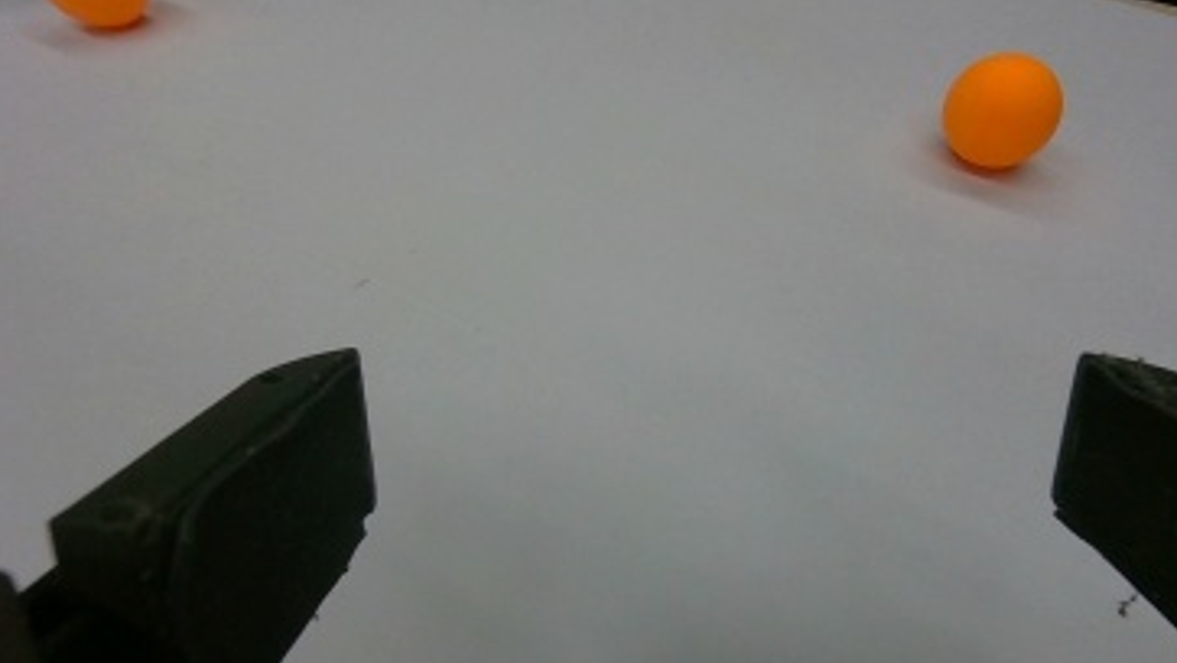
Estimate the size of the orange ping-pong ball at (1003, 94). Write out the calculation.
Real span ≈ 3.8 cm
Edges: (1003, 53), (1003, 167)
Span in the image = 167 - 53 = 114 px
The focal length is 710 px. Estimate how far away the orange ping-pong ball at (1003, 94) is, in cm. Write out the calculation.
Distance from the camera = focal length × real span / span in the image = 710 × 3.8 / 114 = 23.7 cm
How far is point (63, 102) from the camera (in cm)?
27.4
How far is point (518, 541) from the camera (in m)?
0.16
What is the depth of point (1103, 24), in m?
0.37
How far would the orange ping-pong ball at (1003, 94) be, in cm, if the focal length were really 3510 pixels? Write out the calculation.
Distance from the camera = focal length × real span / span in the image = 3510 × 3.8 / 114 = 117.0 cm
